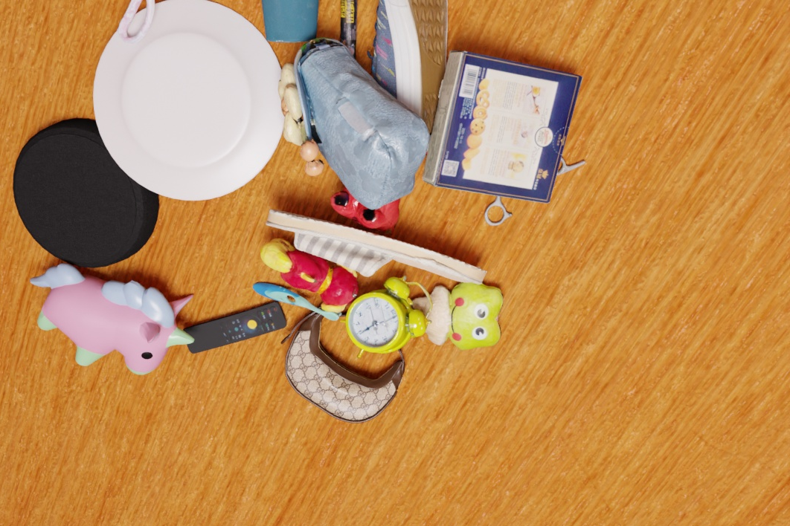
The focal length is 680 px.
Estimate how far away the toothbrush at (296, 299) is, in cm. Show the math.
Opposite edges: (253, 284), (340, 315)
Physical size across the view: about 12.2 cm
Size in the image = sqrt((340 - 253)^2 + (315 - 284)^2) = 92 px
Distance = focal length * physical size / size in the image = 680 * 12.2 / 92 = 90.2 cm
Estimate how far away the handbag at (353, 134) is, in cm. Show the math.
Opposite edges: (293, 65), (414, 186)
Physical size across the view: about 18.7 cm
Size in the image = sqrt((414 - 293)^2 + (186 - 65)^2) = 171 px
Distance = focal length * physical size / size in the image = 680 * 18.7 / 171 = 74.4 cm
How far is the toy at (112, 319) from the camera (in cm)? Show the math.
Opposite edges: (43, 302), (193, 340)
Physical size across the view: about 21.3 cm
Size in the image = sqrt((193 - 43)^2 + (340 - 302)^2) = 155 px
Distance = focal length * physical size / size in the image = 680 * 21.3 / 155 = 93.4 cm
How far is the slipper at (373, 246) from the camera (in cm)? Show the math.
Opposite edges: (266, 224), (482, 282)
Physical size across the view: about 27.1 cm
Size in the image = sqrt((482 - 266)^2 + (282 - 224)^2) = 224 px
Distance = focal length * physical size / size in the image = 680 * 27.1 / 224 = 82.3 cm
